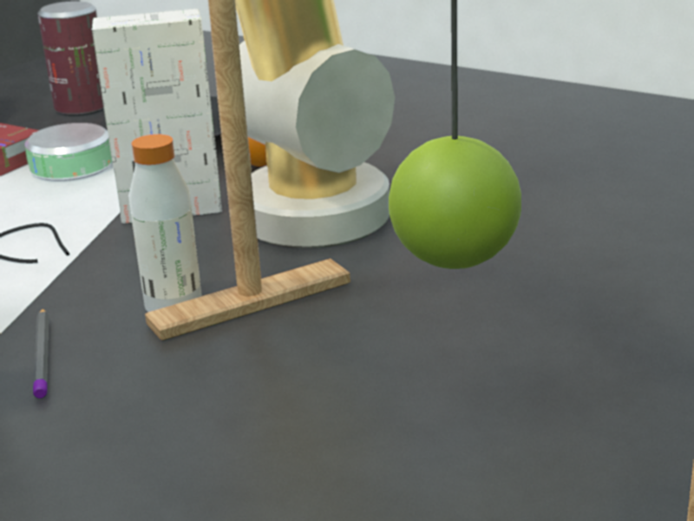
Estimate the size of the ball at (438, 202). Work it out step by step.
Physical span ≈ 6.4 cm
Edges: (389, 202), (520, 202)
Span in pixels = 520 - 389 = 131 px
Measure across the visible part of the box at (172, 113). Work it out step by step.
Physical span ≈ 9.0 cm
Edges: (107, 121), (210, 109)
Span in pixels = sqrt((210 - 107)^2 + (121 - 109)^2) = 104 px
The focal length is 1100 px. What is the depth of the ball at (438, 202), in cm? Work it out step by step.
Distance = focal length * physical span / span in pixels = 1100 * 6.4 / 131 = 53.7 cm
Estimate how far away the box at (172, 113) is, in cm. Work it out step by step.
Distance = focal length * physical span / span in pixels = 1100 * 9.0 / 104 = 95.2 cm
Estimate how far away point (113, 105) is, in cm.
95.5
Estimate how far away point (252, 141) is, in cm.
107.8
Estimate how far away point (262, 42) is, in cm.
88.4
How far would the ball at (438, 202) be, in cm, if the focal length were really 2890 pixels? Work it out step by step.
Distance = focal length * physical span / span in pixels = 2890 * 6.4 / 131 = 141.2 cm
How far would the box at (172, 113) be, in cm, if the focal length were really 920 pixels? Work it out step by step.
Distance = focal length * physical span / span in pixels = 920 * 9.0 / 104 = 79.6 cm
